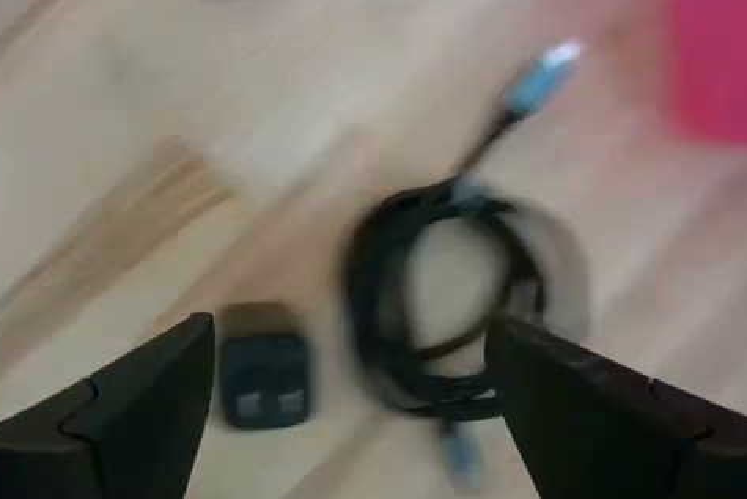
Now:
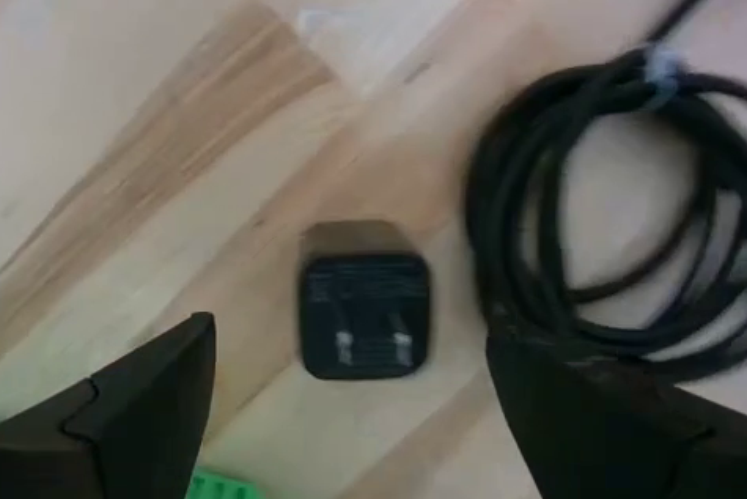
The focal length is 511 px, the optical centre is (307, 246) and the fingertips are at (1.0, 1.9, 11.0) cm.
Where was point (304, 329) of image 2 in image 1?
[225, 390]
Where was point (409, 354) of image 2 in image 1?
[302, 407]
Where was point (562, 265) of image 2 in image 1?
[407, 334]
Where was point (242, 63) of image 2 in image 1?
[165, 184]
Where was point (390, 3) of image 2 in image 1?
[278, 142]
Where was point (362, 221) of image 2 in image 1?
[263, 303]
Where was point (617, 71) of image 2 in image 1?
[440, 193]
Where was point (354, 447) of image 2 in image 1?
[267, 487]
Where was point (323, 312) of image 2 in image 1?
[238, 376]
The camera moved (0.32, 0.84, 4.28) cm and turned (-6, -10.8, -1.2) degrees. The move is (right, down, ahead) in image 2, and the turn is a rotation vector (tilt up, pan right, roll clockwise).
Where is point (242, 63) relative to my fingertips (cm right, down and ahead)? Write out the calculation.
In image 1: (165, 184)
Lens distortion: small
With the camera's turn undone = (165, 184) rotated by (6, 10.8, 1.2) degrees = (265, 130)
Shift in y = 130 − 63 = 67 px
Pixels from centre = 130 − 246 = -116 px
Depth = (focal length × move down − pixels from centre × move ahead) ÷ shift = (511 × 0.84 − (-116) × 4.28) ÷ 67 = (429.24 − (-496.48)) ÷ 67 = 925.72 ÷ 67 = 13.8 cm
Right of the camera = (x − centre x) × depth ÷ focal length = (242 − 307) × 13.8 ÷ 511 = -1.8 cm
Down from the camera = (y − centre y) × depth ÷ focal length = (63 − 246) × 13.8 ÷ 511 = -4.9 cm
From the fingertips = (right, down, depth) − fingertips = (-1.8, -4.9, 13.8) − (1.0, 1.9, 11.0) = (-2.8, -6.8, 2.8) cm
Would closing now pinch that exact spot? no
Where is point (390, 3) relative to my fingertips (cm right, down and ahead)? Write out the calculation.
In image 1: (278, 142)
Lens distortion: small
With the camera's turn undone = (278, 142) rotated by (6, 10.8, 1.2) degrees = (378, 84)
Shift in y = 84 − 3 = 81 px
Pixels from centre = 84 − 246 = -162 px
Depth = (focal length × move down − pixels from centre × move ahead) ÷ shift = (511 × 0.84 − (-162) × 4.28) ÷ 81 = (429.24 − (-693.36)) ÷ 81 = 1122.6 ÷ 81 = 13.9 cm
Right of the camera = (x − centre x) × depth ÷ focal length = (390 − 307) × 13.9 ÷ 511 = 2.3 cm
Down from the camera = (y − centre y) × depth ÷ focal length = (3 − 246) × 13.9 ÷ 511 = -6.6 cm
From the fingertips = (right, down, depth) − fingertips = (2.3, -6.6, 13.9) − (1.0, 1.9, 11.0) = (1.3, -8.5, 2.9) cm
Would closing now pinch that exact spot? no
